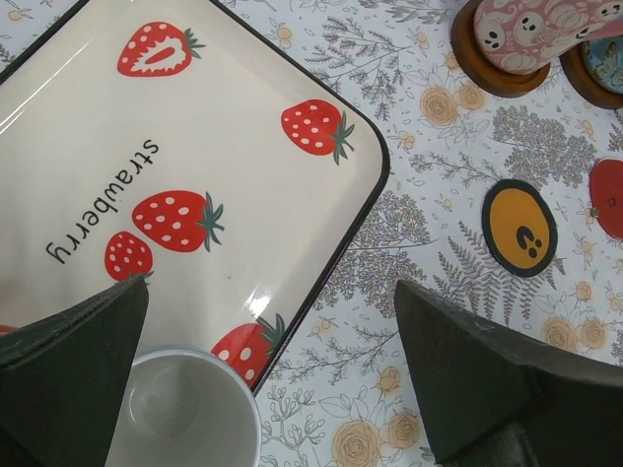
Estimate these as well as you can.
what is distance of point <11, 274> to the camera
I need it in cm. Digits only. 25.9
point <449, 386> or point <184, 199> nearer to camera point <449, 386>
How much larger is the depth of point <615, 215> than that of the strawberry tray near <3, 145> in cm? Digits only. 18.2
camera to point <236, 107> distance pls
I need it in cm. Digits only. 33.4
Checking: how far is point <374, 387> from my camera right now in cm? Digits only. 33.1
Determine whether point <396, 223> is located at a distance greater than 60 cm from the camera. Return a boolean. False
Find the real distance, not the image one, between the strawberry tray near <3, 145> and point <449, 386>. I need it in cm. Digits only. 31.1
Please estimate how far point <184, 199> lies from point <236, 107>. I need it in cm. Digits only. 8.6
